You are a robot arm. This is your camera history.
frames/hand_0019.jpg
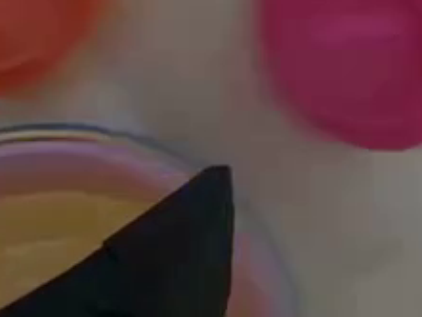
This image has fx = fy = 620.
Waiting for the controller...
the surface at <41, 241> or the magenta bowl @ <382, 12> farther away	The magenta bowl @ <382, 12>.
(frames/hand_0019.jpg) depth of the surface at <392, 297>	30.2 cm.
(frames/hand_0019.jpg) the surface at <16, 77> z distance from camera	28.1 cm.
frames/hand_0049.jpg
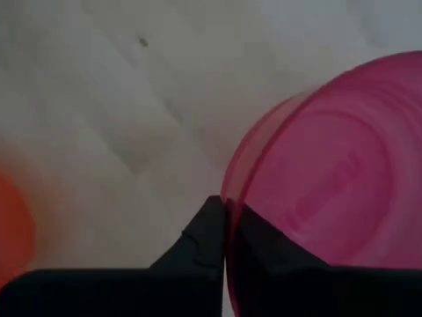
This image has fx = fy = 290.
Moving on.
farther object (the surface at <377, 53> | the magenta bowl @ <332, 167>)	The surface at <377, 53>.
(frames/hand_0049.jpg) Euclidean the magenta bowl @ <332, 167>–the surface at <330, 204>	2.0 cm.
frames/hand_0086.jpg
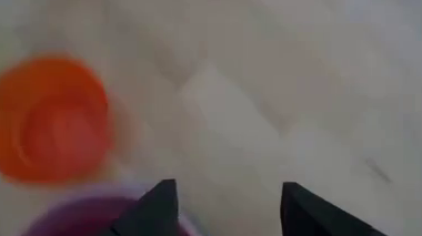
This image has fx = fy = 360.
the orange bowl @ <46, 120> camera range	34.6 cm.
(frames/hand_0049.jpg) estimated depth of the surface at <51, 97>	16.9 cm.
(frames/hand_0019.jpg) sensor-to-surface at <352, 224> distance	29.9 cm.
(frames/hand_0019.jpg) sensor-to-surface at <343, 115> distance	29.5 cm.
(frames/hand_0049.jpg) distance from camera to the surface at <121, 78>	17.4 cm.
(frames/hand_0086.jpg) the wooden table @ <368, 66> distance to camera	36.3 cm.
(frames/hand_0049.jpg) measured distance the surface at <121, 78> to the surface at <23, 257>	12.9 cm.
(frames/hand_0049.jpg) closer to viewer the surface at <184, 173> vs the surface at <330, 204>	The surface at <330, 204>.
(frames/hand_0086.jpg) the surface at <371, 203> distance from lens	32.8 cm.
